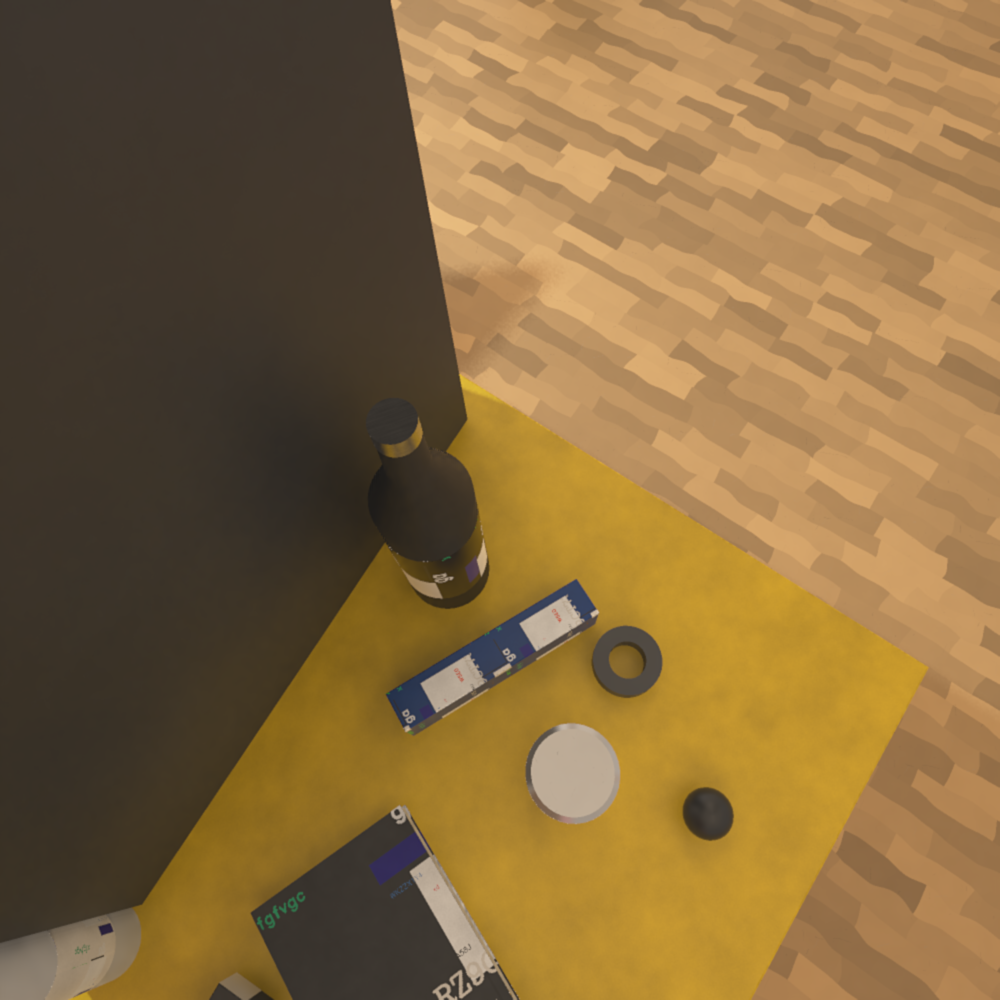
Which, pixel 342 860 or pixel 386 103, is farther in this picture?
pixel 342 860

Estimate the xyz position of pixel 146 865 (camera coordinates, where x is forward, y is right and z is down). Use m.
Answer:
(0.591, -0.275, 0.284)

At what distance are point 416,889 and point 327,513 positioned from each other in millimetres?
300

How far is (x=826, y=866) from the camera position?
4.206ft

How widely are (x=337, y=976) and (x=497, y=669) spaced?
25.6 cm

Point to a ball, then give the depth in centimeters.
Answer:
[708, 813], 59.0 centimeters

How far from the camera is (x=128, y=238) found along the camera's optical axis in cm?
29.6

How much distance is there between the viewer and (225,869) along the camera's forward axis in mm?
628

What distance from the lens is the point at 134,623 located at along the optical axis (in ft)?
1.386

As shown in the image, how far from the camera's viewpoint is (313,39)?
33.3cm

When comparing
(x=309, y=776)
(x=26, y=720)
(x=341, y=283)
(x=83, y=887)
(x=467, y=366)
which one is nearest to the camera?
(x=26, y=720)

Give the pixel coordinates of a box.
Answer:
(492,658)

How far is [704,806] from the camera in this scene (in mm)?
593

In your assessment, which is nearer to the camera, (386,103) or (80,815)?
(386,103)

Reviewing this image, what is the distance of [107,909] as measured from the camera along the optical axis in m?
0.567

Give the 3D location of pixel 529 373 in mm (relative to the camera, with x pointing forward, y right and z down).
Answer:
(1655, 64, -275)

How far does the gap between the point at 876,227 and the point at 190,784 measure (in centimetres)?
181.7

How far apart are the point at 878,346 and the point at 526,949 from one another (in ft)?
4.852

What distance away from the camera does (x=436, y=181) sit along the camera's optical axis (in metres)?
1.863
